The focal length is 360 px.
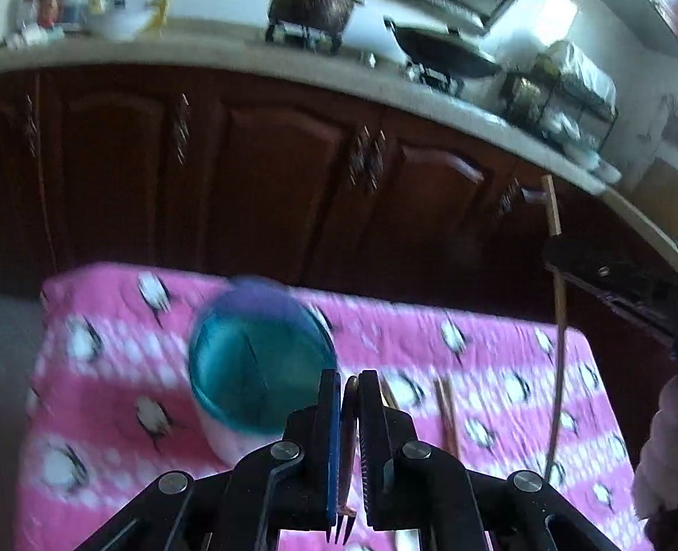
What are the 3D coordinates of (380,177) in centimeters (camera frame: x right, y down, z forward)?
(9.6, -23.3, 82.6)

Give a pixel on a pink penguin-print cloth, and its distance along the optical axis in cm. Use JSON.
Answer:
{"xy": [117, 382], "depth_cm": 30.7}

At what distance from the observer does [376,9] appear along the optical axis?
3.226 ft

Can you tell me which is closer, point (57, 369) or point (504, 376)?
point (57, 369)

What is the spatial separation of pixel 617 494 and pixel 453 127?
0.81 meters

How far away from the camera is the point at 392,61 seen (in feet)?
3.66

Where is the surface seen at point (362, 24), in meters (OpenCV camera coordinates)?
(0.076, -0.864, 1.017)

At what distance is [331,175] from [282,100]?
0.702 feet

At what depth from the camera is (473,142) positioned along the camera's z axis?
793 mm

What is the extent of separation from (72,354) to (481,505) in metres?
0.40

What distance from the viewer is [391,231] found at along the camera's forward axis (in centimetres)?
93.3

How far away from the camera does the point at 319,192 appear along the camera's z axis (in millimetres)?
832

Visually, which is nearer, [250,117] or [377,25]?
[250,117]

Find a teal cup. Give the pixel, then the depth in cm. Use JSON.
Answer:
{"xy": [261, 358], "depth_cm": 30.0}

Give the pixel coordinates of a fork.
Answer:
(343, 475)

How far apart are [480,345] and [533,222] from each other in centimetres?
68.7

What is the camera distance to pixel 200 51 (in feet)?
1.84

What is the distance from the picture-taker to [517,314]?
1.25 m

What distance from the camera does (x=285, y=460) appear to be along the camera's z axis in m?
0.07

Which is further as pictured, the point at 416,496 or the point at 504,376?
the point at 504,376

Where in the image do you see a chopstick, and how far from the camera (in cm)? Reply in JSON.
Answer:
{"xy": [448, 417], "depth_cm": 40.7}
